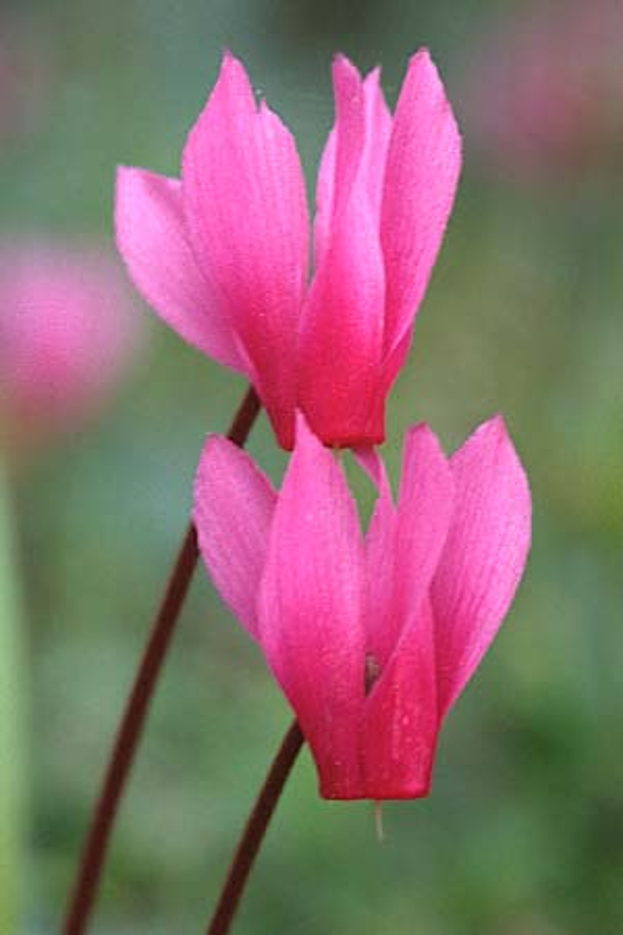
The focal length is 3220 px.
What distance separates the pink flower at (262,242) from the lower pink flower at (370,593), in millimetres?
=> They're about 19mm apart.
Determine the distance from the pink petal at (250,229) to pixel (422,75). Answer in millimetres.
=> About 12mm apart.
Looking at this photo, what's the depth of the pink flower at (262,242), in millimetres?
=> Approximately 170mm.
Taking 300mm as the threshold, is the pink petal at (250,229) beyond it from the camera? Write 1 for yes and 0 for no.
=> 0
